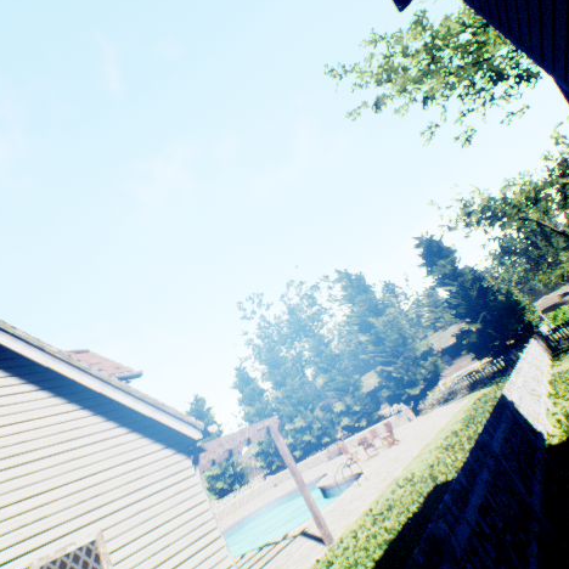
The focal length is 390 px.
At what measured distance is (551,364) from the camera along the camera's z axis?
812 inches

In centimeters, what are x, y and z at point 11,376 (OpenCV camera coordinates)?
(-447, 150, 586)

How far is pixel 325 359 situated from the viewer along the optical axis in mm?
35880

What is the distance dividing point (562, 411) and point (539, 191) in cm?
4274

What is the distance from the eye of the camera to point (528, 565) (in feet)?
13.1

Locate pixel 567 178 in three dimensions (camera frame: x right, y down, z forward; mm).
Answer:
(29023, -10882, 44455)

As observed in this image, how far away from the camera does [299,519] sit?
25.4 m

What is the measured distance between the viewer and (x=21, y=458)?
5257 mm

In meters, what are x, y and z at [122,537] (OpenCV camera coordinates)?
(-2.54, 3.95, 5.62)

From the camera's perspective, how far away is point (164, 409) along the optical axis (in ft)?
23.2

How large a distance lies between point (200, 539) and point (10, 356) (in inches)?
179

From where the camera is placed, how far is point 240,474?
133 feet

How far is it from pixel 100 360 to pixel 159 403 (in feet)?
10.8

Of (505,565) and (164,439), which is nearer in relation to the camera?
(505,565)

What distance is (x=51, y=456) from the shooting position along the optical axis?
5.58 metres

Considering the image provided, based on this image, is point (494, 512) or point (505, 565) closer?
point (505, 565)

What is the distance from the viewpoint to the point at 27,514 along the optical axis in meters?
4.91

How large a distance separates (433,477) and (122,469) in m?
8.17

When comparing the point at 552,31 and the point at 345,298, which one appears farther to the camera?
the point at 345,298

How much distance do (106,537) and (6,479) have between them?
5.60 ft

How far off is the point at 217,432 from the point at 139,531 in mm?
38485

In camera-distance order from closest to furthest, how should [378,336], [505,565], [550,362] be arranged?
[505,565]
[550,362]
[378,336]

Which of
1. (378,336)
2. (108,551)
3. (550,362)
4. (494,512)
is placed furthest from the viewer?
(378,336)
